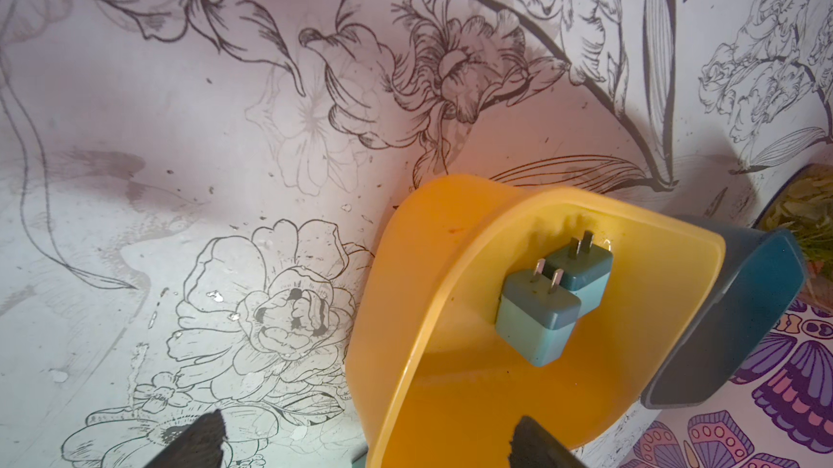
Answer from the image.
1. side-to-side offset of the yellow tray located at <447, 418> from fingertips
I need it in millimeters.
51 mm right
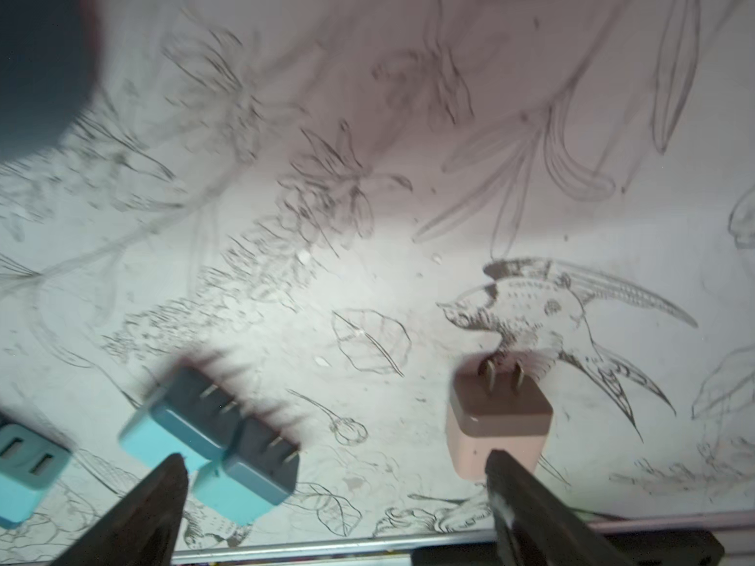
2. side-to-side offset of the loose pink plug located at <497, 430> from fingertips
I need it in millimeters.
74 mm right
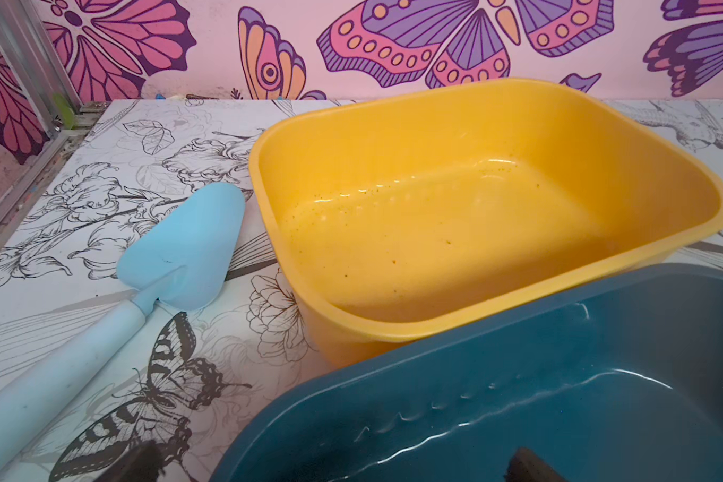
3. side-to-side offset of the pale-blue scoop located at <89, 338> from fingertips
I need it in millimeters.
125 mm left
